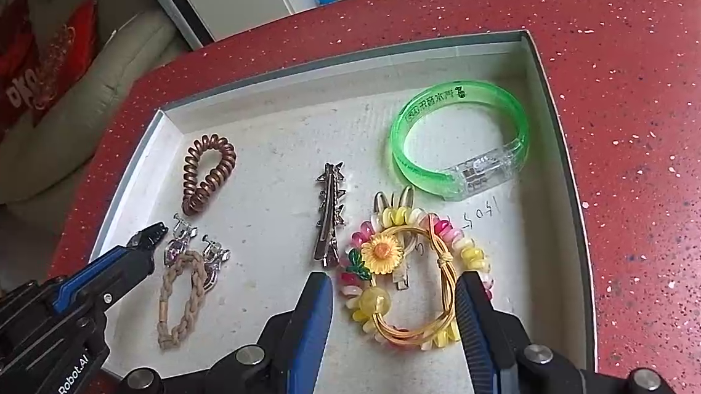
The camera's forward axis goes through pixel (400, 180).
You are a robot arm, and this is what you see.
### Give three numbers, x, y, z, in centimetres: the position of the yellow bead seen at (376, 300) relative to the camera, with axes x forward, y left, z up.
(15.3, 0.6, -4.6)

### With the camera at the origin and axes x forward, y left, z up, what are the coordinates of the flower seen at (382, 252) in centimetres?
(16.3, 0.4, -2.8)

